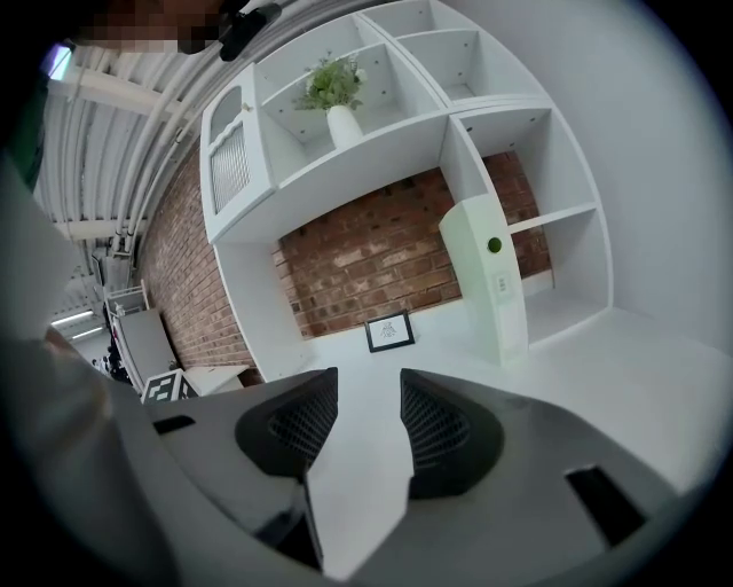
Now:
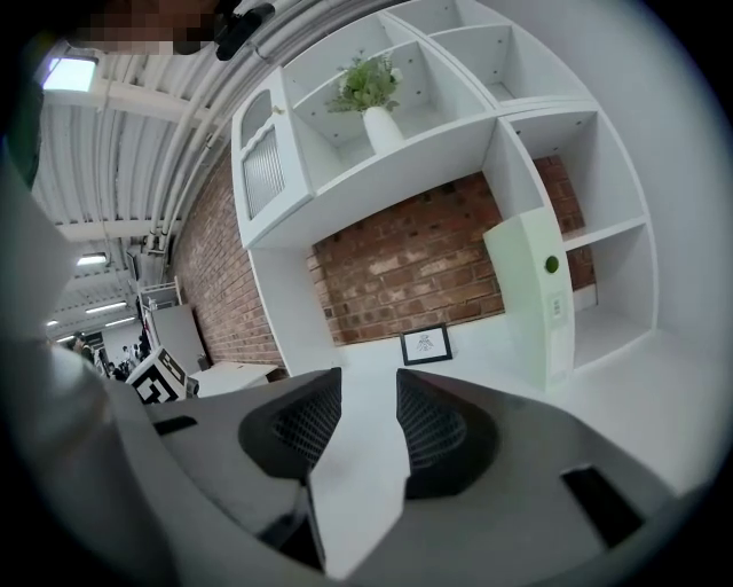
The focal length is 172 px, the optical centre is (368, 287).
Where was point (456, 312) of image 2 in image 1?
[417, 300]
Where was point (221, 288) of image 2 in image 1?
[188, 289]
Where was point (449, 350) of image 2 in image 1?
[411, 335]
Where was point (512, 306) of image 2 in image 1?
[466, 290]
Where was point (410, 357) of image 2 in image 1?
[375, 344]
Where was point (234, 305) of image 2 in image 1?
[202, 306]
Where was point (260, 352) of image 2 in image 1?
[230, 353]
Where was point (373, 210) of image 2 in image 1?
[336, 204]
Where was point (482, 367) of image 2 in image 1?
[443, 348]
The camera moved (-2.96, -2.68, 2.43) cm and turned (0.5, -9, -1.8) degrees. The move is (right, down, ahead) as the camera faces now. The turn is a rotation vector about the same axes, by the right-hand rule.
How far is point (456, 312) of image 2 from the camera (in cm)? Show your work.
Same point in image 1: (417, 300)
Lens distortion: small
Corrected for the turn = (417, 300) rotated by (-0.5, 9, 1.8) degrees = (447, 304)
Disparity in x = 447 − 456 = -9 px, too small to triangulate
Depth ≈ 57.5 cm
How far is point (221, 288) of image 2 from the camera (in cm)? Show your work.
Same point in image 1: (188, 289)
Lens distortion: too large to triangulate
Depth ≈ 122.1 cm
